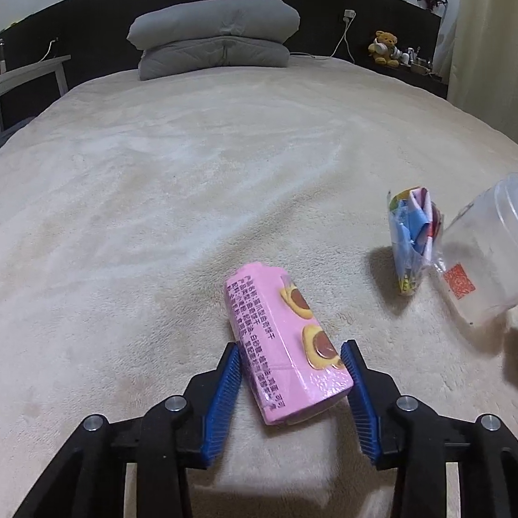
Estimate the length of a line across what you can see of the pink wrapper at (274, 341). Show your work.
Actual span ≈ 3.2 cm
Edges: (242, 358), (317, 321)
Span in pixels = √((317 - 242)² + (358 - 321)²) = 84 px
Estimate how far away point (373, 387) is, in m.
0.09
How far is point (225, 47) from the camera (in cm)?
82.2
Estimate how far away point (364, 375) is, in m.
0.09
